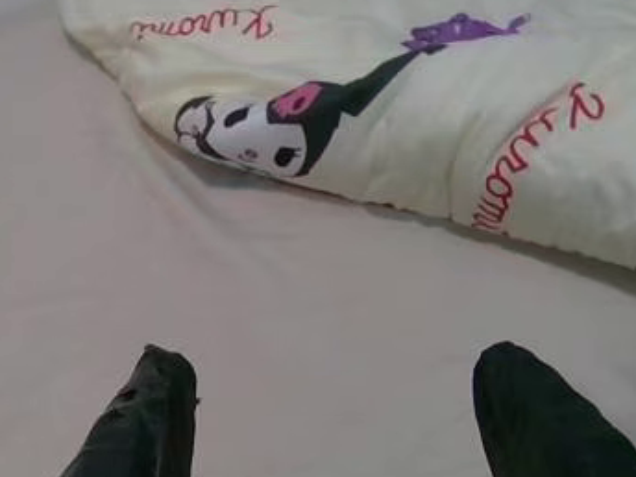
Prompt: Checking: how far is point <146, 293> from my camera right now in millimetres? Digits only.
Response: 592

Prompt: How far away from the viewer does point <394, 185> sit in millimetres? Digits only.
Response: 588

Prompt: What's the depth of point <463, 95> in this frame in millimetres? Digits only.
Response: 549

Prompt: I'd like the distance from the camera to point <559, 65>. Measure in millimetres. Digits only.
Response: 551

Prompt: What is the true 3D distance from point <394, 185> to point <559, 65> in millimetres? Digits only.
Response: 139

